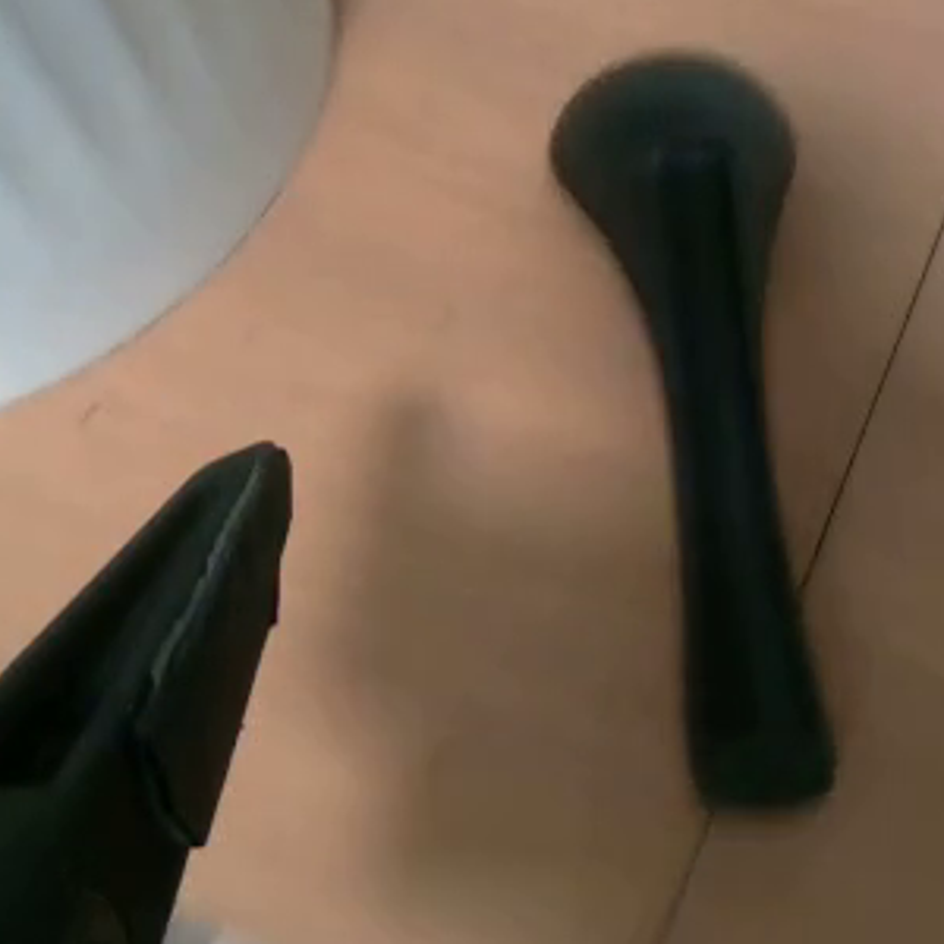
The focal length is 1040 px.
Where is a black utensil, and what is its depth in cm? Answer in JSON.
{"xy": [706, 479], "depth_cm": 17.8}
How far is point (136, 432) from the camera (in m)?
0.198
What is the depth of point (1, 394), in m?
0.193
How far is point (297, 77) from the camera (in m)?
0.208
